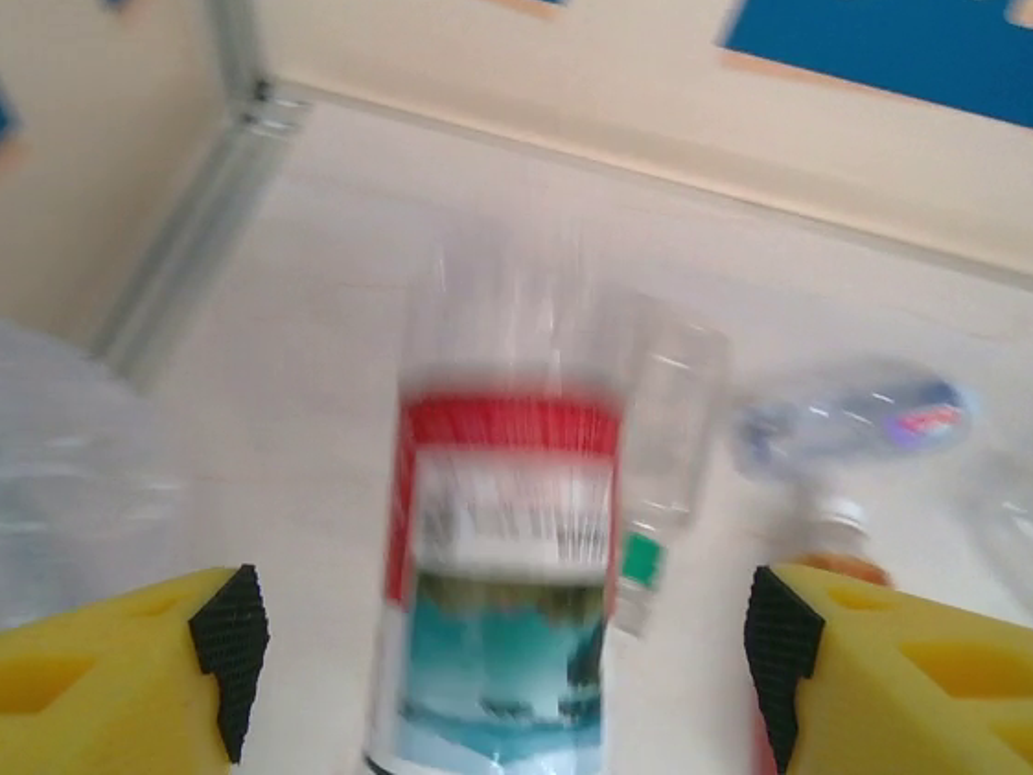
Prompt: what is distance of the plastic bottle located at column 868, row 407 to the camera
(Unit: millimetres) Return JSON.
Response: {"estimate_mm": 488}

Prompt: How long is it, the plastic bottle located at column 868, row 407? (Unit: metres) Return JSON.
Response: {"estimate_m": 0.156}

